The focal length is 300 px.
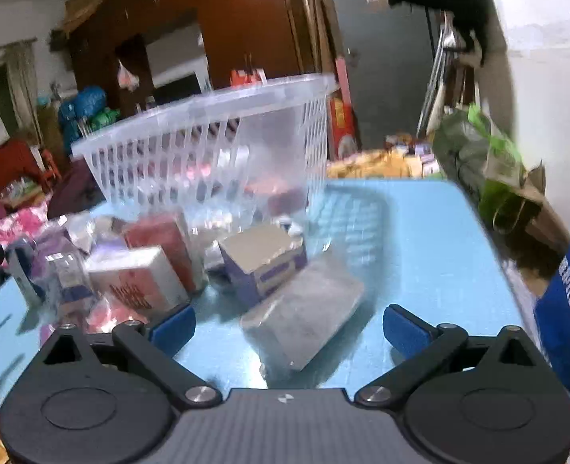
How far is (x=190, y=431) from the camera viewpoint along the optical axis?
4.5 cm

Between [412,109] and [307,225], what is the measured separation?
2.466m

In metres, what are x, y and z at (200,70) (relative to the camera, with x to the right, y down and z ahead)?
(-0.902, -1.724, 2.752)

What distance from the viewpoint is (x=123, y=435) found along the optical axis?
1.53 inches

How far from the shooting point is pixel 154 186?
0.884ft

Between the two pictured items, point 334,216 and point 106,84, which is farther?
point 106,84

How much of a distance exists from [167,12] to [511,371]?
10.033 ft

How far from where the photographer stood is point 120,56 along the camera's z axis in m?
2.456

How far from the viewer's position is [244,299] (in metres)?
0.180

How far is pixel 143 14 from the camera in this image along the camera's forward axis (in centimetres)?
205.9

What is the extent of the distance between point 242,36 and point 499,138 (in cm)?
220.4

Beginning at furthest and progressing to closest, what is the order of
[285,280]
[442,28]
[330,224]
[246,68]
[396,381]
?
1. [246,68]
2. [442,28]
3. [330,224]
4. [285,280]
5. [396,381]

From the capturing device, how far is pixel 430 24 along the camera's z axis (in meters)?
1.827

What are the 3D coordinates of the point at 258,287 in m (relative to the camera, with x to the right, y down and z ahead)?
(-0.015, 0.030, 0.158)

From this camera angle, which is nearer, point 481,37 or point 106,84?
point 481,37

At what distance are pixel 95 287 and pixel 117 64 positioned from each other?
334.8cm

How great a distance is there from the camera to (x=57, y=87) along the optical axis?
2.492m

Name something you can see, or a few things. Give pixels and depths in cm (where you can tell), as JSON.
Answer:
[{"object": "clear plastic basket", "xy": [214, 129]}, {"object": "light blue table", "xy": [422, 241], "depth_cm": 22.8}, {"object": "purple-and-white box", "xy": [264, 263], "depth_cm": 16.0}, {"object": "red packet", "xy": [160, 237], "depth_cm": 19.7}]
